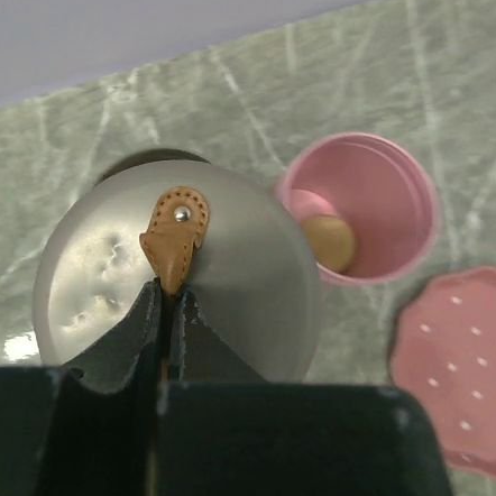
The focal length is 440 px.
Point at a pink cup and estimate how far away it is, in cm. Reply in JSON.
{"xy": [420, 210], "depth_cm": 30.8}
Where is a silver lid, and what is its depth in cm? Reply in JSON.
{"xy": [98, 277], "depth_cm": 15.4}
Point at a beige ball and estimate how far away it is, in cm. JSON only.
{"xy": [329, 241], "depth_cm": 40.0}
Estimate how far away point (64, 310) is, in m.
0.152
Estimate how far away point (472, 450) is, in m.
0.416
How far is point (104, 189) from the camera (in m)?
0.160
